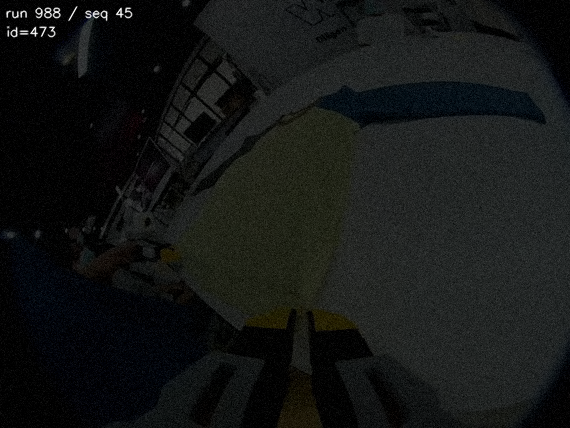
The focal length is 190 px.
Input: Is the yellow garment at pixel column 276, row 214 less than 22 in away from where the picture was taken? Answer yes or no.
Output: Yes
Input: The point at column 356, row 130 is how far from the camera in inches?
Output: Roughly 9.1 in
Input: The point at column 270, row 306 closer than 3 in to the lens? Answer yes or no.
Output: No
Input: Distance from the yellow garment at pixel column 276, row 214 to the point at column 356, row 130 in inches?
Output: Roughly 6.3 in
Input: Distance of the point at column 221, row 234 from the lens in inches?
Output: Roughly 11.7 in
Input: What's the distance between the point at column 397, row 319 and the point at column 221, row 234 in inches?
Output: Roughly 11.0 in
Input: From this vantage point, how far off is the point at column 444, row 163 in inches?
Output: Roughly 4.9 in
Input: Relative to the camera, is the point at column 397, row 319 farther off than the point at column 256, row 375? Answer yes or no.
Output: Yes
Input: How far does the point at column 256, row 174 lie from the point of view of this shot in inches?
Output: Roughly 13.2 in
